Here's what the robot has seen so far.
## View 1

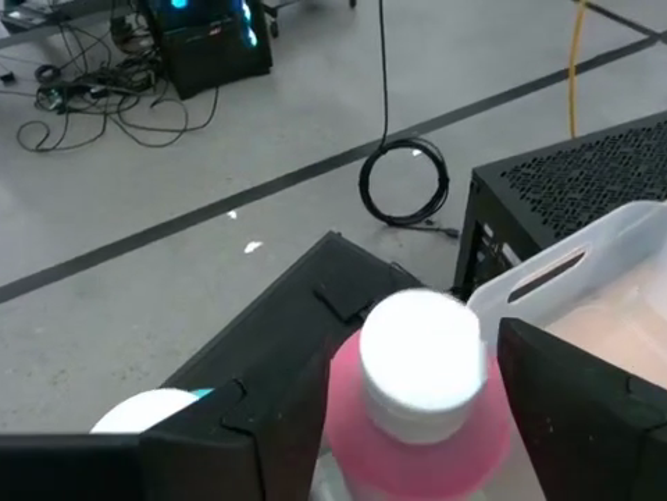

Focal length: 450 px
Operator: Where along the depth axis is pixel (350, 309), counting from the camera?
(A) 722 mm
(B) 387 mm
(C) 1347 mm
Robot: A
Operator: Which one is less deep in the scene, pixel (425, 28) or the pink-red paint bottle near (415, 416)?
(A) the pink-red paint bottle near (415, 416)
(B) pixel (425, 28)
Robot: A
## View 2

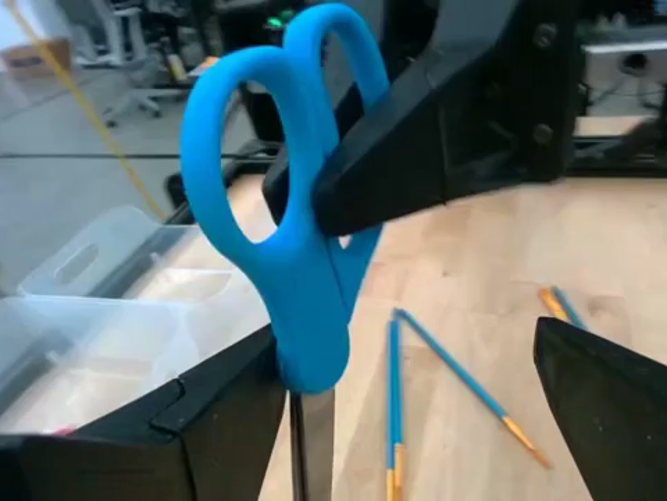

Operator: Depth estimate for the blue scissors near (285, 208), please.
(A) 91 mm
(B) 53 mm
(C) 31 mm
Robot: A
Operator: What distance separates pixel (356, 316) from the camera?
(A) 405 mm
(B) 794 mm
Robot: A
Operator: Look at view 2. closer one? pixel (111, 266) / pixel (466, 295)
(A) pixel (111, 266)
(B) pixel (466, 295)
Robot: B
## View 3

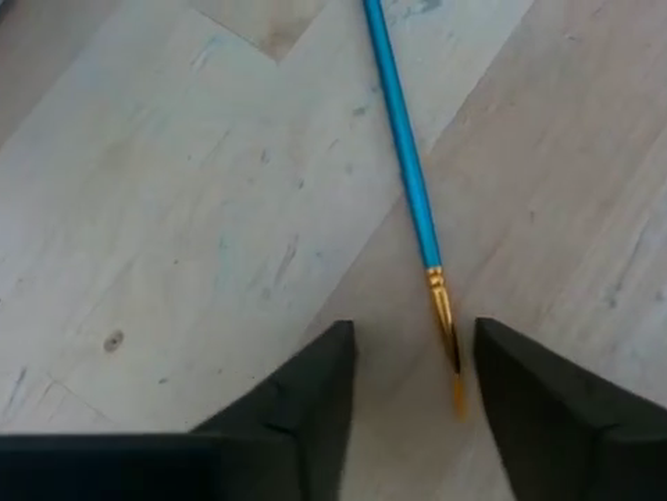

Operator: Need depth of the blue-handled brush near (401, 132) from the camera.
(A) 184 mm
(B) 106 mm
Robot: B
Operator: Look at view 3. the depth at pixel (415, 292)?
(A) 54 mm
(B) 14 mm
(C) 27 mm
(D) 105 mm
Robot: D
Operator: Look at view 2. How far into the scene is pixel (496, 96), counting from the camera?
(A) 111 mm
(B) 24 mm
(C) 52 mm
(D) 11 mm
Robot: A
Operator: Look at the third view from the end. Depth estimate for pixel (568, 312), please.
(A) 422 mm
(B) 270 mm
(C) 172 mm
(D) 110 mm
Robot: B
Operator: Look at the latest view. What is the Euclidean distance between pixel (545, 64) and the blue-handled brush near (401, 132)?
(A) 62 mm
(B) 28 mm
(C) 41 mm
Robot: C
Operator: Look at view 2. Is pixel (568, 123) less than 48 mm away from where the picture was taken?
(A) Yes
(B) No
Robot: B
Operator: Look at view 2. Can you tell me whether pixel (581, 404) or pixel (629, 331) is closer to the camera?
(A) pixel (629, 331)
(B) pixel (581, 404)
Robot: B
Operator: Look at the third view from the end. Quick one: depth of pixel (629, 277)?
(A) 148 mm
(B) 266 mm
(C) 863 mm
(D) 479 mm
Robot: B
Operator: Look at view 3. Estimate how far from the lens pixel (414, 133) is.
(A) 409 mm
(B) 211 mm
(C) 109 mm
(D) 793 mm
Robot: C
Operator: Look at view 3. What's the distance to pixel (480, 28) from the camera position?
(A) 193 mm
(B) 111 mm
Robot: B
